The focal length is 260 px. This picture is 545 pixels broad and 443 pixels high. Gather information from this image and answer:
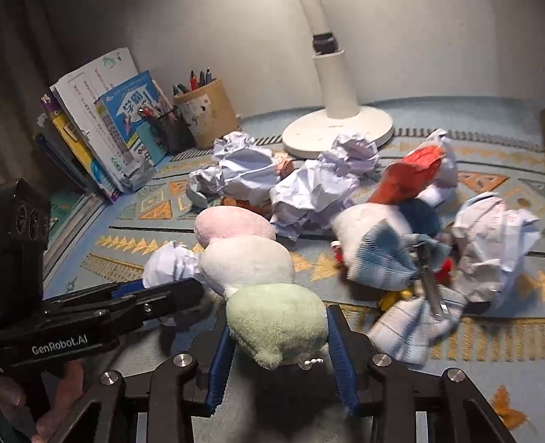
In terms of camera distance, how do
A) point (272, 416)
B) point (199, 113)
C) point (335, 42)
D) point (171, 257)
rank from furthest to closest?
point (199, 113) → point (335, 42) → point (171, 257) → point (272, 416)

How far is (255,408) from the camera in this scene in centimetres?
12.6

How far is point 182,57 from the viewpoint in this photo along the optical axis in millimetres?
436

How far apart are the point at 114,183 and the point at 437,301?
1.876 ft

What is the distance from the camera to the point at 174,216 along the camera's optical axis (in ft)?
1.076

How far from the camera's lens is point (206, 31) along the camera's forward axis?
383 mm

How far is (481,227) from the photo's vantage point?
0.112 m

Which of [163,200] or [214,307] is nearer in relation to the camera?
[214,307]

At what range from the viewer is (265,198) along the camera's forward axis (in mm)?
227

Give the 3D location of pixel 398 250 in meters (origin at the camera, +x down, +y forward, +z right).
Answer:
(0.016, 0.138, 0.075)

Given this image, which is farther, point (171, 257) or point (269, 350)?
point (171, 257)

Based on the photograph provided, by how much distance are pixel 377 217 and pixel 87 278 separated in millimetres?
383

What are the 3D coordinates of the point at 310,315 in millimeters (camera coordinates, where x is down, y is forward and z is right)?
(40, 102, 16)

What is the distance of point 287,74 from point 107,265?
0.437m

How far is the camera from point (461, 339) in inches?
4.42

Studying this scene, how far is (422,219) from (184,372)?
0.169m

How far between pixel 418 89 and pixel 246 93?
320 mm

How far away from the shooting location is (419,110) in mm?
339

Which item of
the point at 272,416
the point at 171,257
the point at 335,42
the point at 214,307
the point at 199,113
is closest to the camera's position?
the point at 272,416

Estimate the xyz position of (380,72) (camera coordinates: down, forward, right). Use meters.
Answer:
(-0.249, 0.340, 0.174)

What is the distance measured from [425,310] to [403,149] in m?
0.220

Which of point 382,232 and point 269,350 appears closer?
point 269,350

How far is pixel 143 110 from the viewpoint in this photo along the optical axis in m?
0.481
